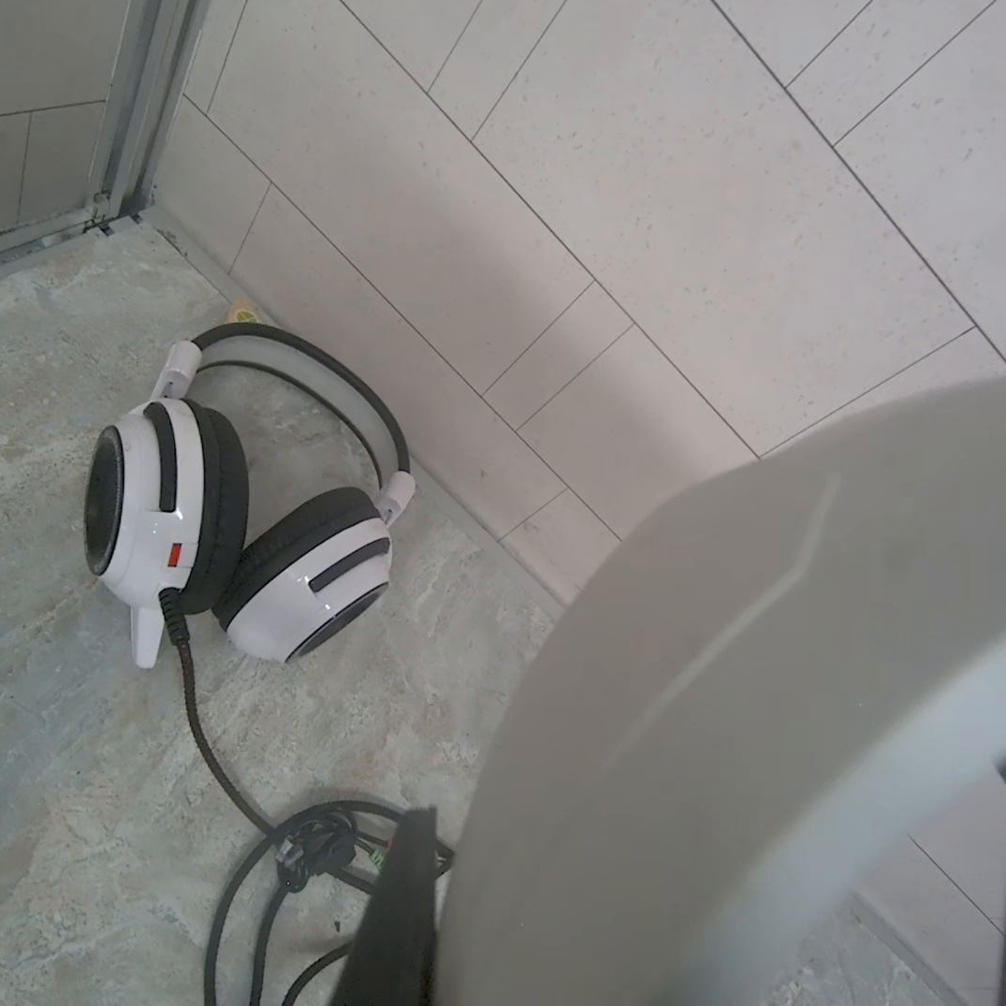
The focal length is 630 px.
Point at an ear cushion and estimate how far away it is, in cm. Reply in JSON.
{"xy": [340, 508], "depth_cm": 31.9}
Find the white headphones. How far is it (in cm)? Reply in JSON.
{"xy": [284, 590], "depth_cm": 30.0}
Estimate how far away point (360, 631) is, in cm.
40.9
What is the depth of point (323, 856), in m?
0.32
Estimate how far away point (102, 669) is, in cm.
31.3
